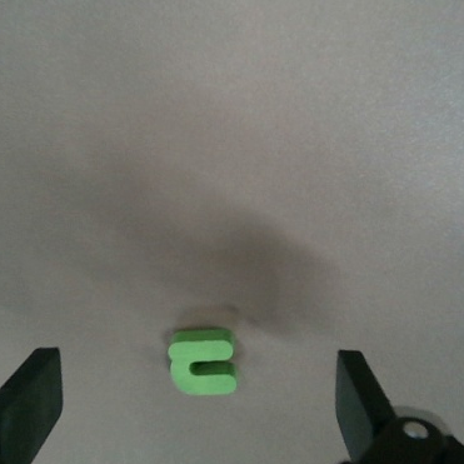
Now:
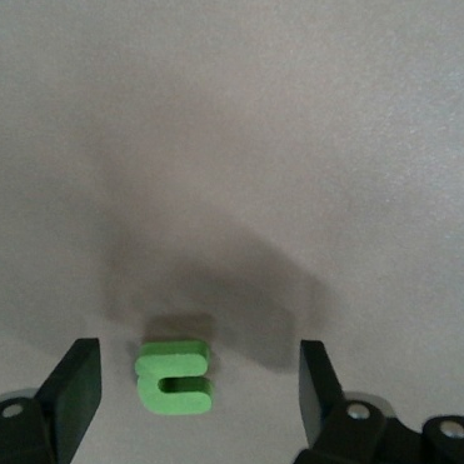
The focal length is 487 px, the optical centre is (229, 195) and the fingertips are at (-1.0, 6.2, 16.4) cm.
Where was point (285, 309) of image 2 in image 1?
[300, 298]
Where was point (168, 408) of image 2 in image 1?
[198, 389]
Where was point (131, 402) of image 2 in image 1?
[165, 384]
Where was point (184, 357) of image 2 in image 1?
[212, 343]
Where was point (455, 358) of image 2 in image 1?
[455, 343]
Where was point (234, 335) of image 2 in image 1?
[255, 322]
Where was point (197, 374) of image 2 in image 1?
[224, 358]
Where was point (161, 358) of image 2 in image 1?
[191, 344]
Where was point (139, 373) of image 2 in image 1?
[172, 357]
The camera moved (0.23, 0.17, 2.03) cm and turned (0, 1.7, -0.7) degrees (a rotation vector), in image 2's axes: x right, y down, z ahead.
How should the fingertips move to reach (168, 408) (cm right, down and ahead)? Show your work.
Match in image 1: (198, 389)
Lens distortion: small
With the camera's turn undone = (198, 389) rotated by (0, -1.7, 0.7) degrees = (181, 389)
Shift in y = 389 - 408 = -19 px
Pixels from centre = 389 - 195 = 194 px
Depth = (focal length * move down - pixels from centre * move ahead) / shift = (487 * 0.17 - 194 * 2.03) / (-19) = (82.79 - 393.82) / (-19) = -311.03 / (-19) = 16.4 cm
Right of the camera = (x - centre x) * depth / focal length = (168 - 229) * 16.4 / 487 = -2.1 cm
Down from the camera = (y - centre y) * depth / focal length = (408 - 195) * 16.4 / 487 = 7.2 cm
From the fingertips = (right, down, depth) - fingertips = (-2.1, 7.2, 16.4) - (-1.0, 6.2, 16.4) = (-1.1, 1.0, 0.0) cm
Between the fingers? yes
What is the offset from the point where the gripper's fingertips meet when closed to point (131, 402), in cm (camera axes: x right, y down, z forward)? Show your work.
Match in image 1: (165, 384)
Lens distortion: small
With the camera's turn undone = (165, 384) rotated by (0, -1.7, 0.7) degrees = (148, 384)
Shift in y = 384 - 402 = -18 px
Pixels from centre = 384 - 195 = 189 px
Depth = (focal length * move down - pixels from centre * move ahead) / shift = (487 * 0.17 - 189 * 2.03) / (-18) = (82.79 - 383.67) / (-18) = -300.88 / (-18) = 16.7 cm
Right of the camera = (x - centre x) * depth / focal length = (131 - 229) * 16.7 / 487 = -3.4 cm
Down from the camera = (y - centre y) * depth / focal length = (402 - 195) * 16.7 / 487 = 7.1 cm
From the fingertips = (right, down, depth) - fingertips = (-3.4, 7.1, 16.7) - (-1.0, 6.2, 16.4) = (-2.4, 0.9, 0.3) cm
Between the fingers? maybe
